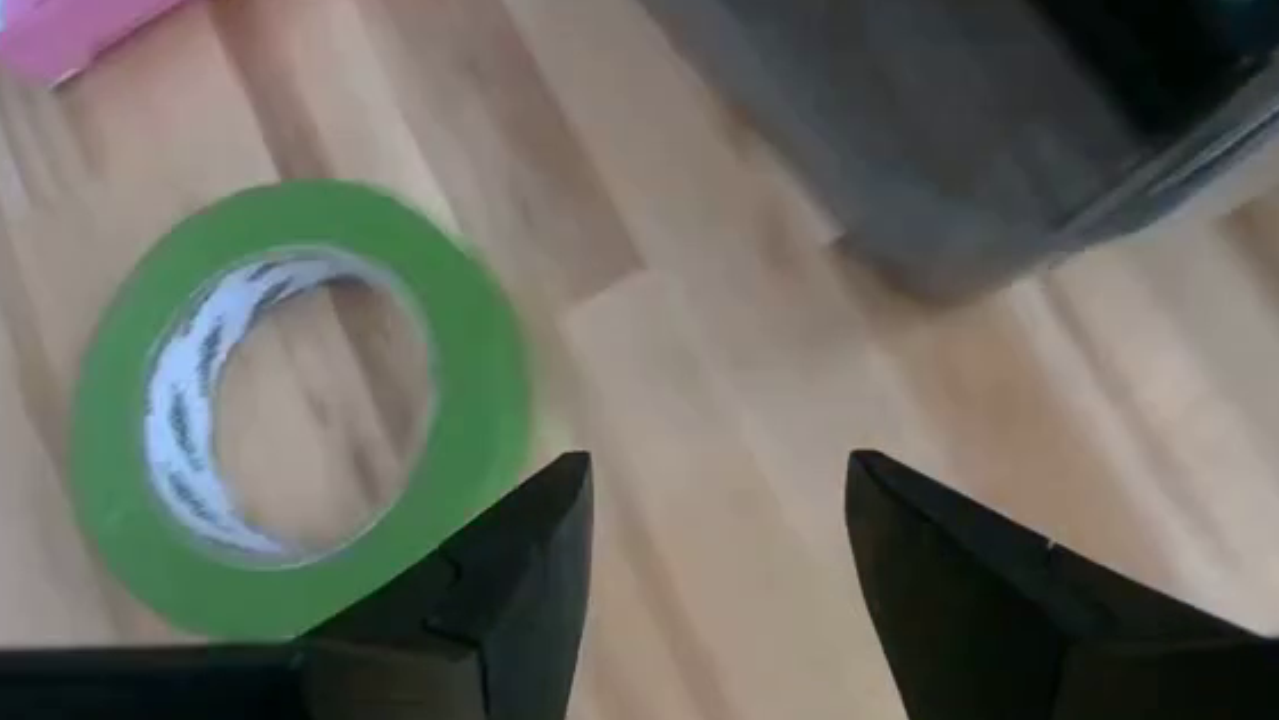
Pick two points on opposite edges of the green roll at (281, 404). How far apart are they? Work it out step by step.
Actual size ~ 12.7 cm
Opposite edges: (89, 539), (480, 265)
Size in pixels = sqrt((480 - 89)**2 + (539 - 265)**2) = 477 px
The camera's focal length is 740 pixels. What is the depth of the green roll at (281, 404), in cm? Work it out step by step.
Depth = focal length * actual size / size in pixels = 740 * 12.7 / 477 = 19.7 cm
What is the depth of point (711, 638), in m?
0.192
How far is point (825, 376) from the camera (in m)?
0.201
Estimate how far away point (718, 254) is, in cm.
21.0
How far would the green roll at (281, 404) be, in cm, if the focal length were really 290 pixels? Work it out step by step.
Depth = focal length * actual size / size in pixels = 290 * 12.7 / 477 = 7.7 cm
